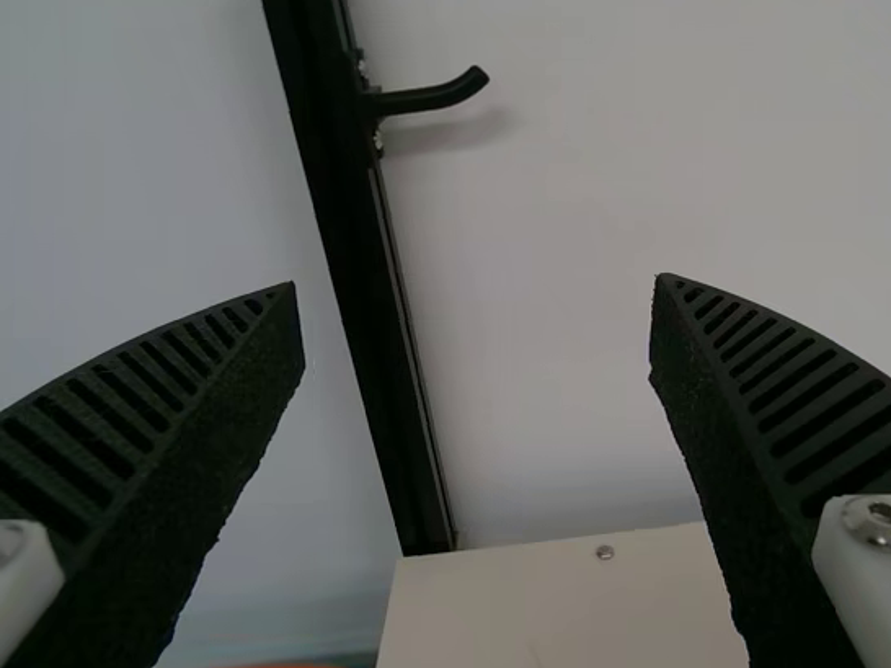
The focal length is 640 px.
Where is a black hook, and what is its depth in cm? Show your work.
Pixel: (426, 98)
Endpoints: (370, 110), (489, 78)
Size in pixels = √((489 - 370)² + (110 - 78)²) = 123 px
True size ≈ 7.9 cm
Depth = focal length · true size / size in pixels = 640 · 7.9 / 123 = 41.1 cm
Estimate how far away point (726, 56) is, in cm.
44.3
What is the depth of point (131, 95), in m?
0.421
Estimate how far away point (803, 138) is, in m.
0.469
